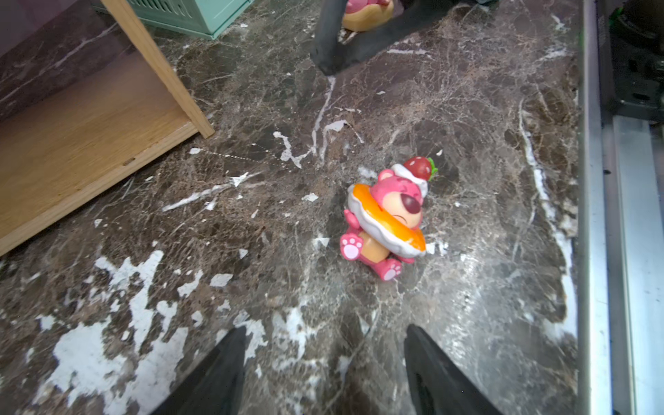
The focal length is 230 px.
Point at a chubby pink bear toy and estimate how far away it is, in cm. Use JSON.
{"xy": [384, 238], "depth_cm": 12.0}
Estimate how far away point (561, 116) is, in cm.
19.1
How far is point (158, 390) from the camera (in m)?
0.14
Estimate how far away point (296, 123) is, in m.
0.22
